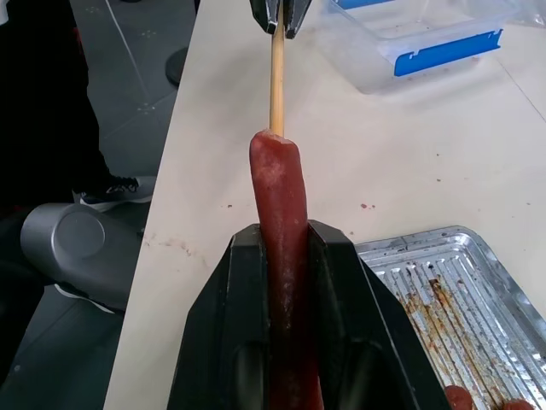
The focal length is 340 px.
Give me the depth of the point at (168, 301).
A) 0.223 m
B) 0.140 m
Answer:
A)
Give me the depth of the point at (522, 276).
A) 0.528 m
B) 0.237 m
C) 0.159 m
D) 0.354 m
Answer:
B)
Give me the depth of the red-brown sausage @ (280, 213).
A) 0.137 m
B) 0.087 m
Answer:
B)
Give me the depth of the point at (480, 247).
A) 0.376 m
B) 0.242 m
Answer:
B)
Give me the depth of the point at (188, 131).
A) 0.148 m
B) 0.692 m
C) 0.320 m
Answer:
C)
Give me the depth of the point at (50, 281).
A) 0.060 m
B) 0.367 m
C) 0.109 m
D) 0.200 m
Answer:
B)
